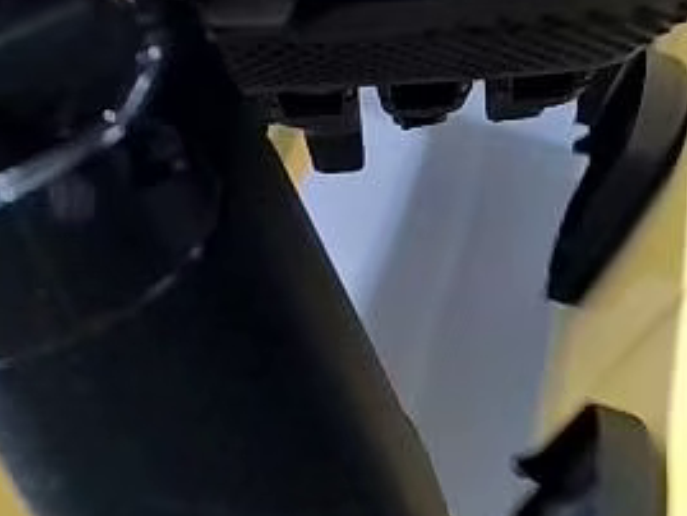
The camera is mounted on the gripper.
> How far back from the lens is pixel column 213, row 264 (centimetres)?
Roughly 6.2 centimeters from the viewpoint.
> From where this photo was taken, how far away is pixel column 647, row 37 (centimetres)?
It's 7.1 centimeters away.
> What depth does the camera see pixel column 279, row 356 at (centimetres)?
6.6 centimeters.
